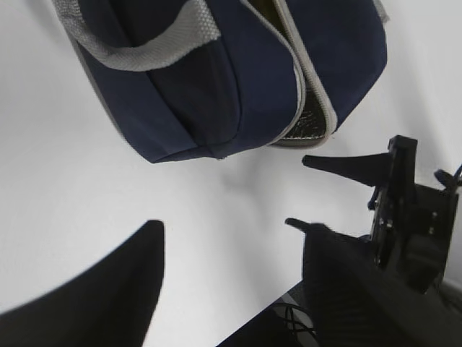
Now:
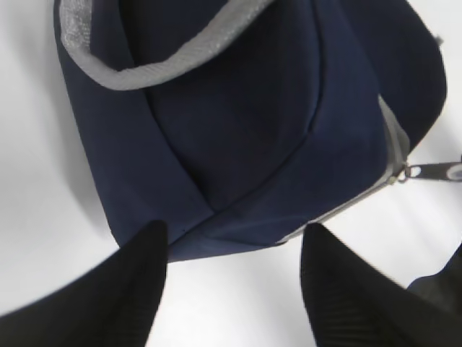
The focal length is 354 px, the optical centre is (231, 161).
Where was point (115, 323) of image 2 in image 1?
on the gripper
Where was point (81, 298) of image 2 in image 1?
on the gripper
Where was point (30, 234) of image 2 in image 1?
[24, 118]
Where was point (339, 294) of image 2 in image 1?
on the gripper
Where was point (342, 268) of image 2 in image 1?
on the gripper
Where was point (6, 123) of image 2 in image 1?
[15, 11]
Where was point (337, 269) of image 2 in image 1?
on the gripper
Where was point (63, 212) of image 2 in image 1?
[57, 105]
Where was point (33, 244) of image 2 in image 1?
[26, 128]
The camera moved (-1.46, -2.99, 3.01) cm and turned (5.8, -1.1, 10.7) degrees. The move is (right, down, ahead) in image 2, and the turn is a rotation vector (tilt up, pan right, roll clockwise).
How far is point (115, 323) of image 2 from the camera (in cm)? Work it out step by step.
Match in image 1: it moves with the camera, so can't triangulate
Depth by eye ≈ 6.9 cm
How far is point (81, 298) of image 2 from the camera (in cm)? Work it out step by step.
Match in image 1: it moves with the camera, so can't triangulate
Depth by eye ≈ 7.0 cm
